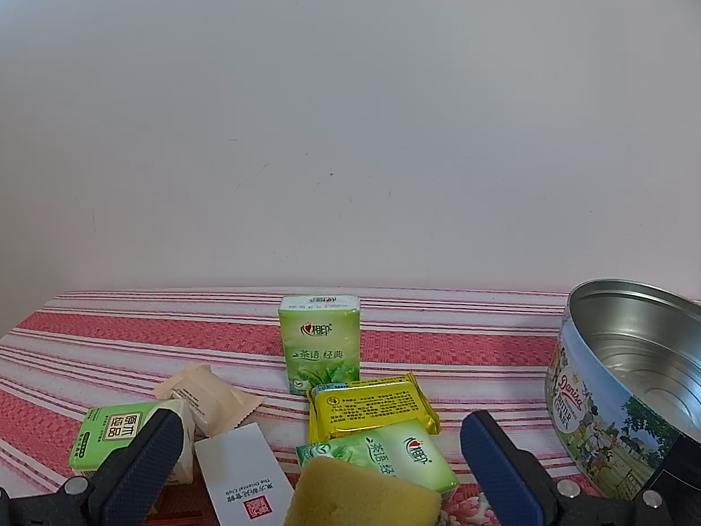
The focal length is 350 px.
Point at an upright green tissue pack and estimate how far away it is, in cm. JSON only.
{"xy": [320, 343], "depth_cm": 23.1}
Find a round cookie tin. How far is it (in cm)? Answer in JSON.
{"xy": [599, 422], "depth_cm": 14.3}
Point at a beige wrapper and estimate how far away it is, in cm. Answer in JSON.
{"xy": [204, 397], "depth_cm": 22.7}
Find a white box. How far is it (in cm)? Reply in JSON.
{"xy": [246, 495], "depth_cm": 15.1}
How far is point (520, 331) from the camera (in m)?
0.294
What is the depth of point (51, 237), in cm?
47.7
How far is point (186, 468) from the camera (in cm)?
16.1
